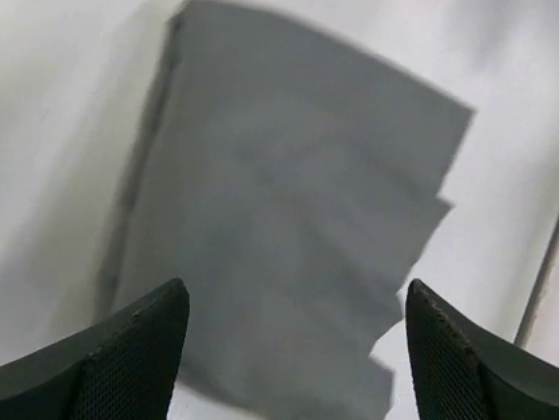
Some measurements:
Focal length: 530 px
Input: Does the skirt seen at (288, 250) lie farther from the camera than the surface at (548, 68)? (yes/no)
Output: No
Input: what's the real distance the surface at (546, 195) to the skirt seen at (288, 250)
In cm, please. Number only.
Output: 39.8
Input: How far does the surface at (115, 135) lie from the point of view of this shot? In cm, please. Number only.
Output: 30.7
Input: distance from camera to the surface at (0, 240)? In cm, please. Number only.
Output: 26.8
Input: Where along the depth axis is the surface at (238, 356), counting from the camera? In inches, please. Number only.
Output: 10.9
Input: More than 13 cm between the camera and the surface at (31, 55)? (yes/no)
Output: Yes
